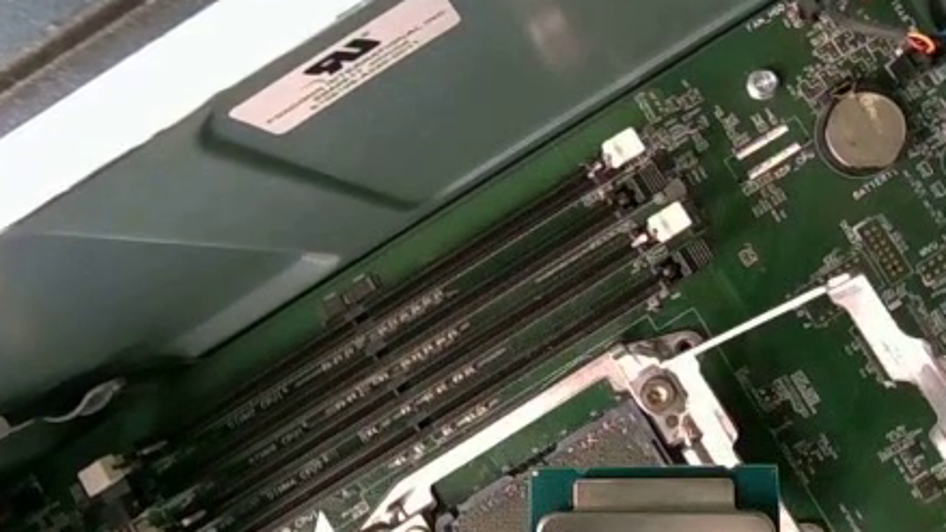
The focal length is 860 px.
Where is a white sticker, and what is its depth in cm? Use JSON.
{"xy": [425, 16], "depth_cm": 11.0}
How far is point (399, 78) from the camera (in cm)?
12.5
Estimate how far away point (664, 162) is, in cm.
21.7
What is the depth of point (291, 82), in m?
0.106
